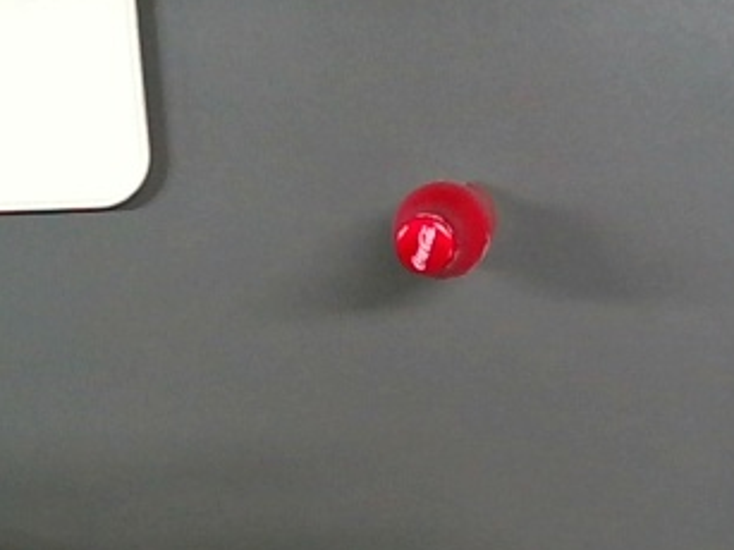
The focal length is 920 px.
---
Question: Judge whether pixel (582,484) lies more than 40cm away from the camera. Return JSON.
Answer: {"estimate": true}

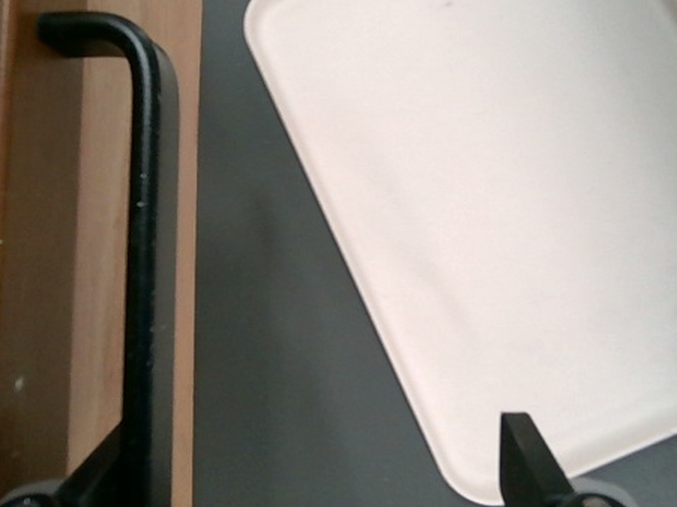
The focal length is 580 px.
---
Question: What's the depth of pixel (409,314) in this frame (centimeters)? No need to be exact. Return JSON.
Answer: {"estimate_cm": 39}

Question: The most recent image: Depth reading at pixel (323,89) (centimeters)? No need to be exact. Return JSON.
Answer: {"estimate_cm": 40}

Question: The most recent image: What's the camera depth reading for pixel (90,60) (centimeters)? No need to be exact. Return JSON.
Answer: {"estimate_cm": 17}

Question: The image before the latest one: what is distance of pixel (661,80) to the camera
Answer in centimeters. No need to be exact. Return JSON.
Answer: {"estimate_cm": 57}

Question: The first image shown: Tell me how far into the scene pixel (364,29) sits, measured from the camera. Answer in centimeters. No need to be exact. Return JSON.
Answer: {"estimate_cm": 60}

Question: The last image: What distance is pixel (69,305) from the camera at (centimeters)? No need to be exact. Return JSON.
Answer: {"estimate_cm": 16}

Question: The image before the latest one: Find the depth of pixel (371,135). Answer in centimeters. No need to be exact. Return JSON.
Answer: {"estimate_cm": 61}

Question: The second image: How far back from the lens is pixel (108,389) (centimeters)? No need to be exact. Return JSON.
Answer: {"estimate_cm": 17}

